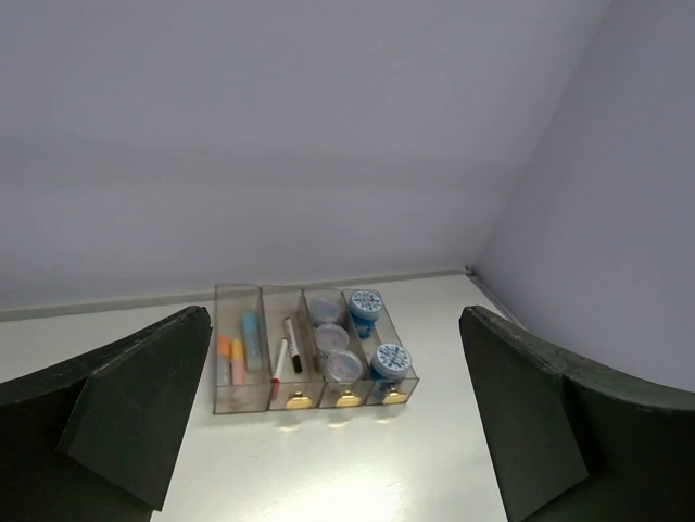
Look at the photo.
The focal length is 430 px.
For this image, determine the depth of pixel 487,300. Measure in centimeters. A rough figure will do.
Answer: 104 cm
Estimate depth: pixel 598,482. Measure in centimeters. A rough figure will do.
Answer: 7 cm
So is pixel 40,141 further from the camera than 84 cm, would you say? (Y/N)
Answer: N
